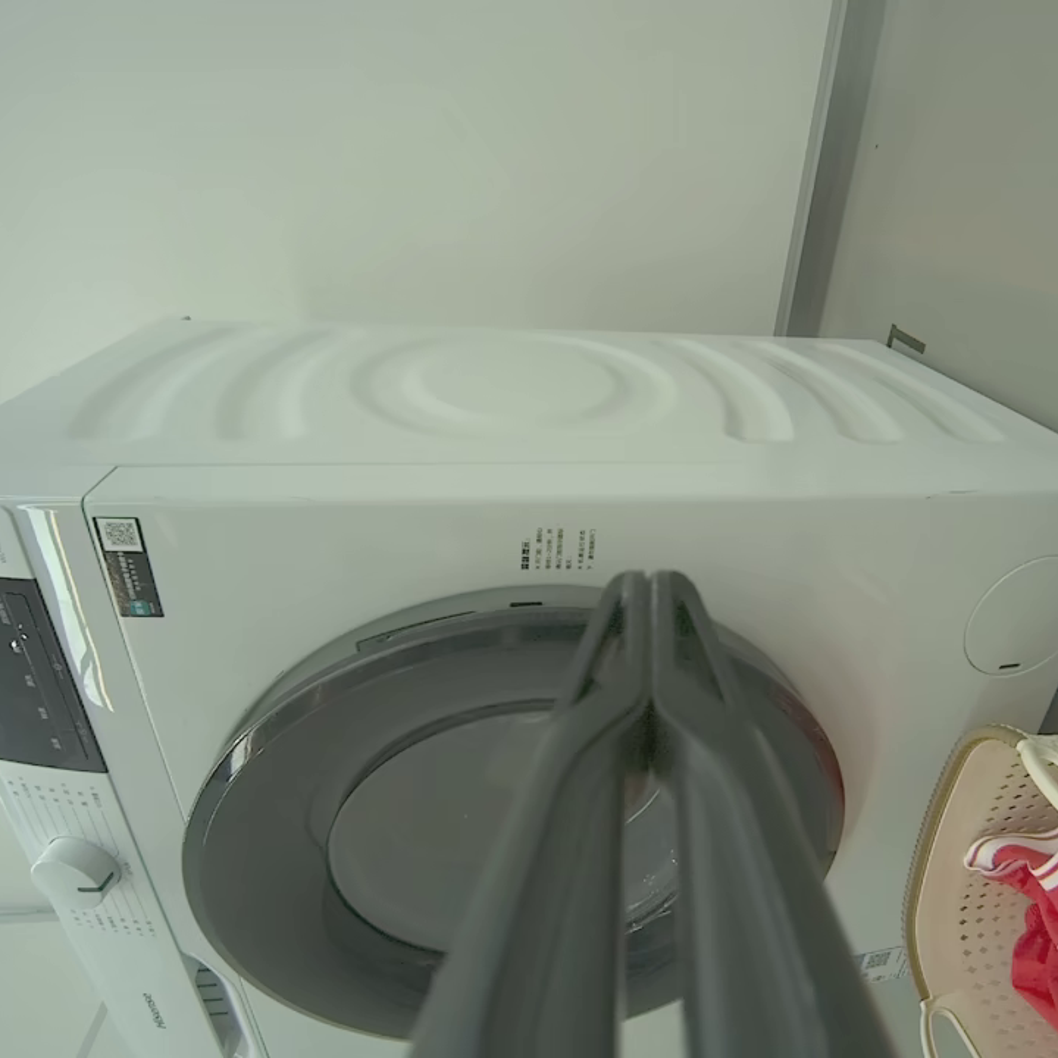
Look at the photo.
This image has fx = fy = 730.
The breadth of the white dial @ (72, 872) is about 5.2 centimeters.
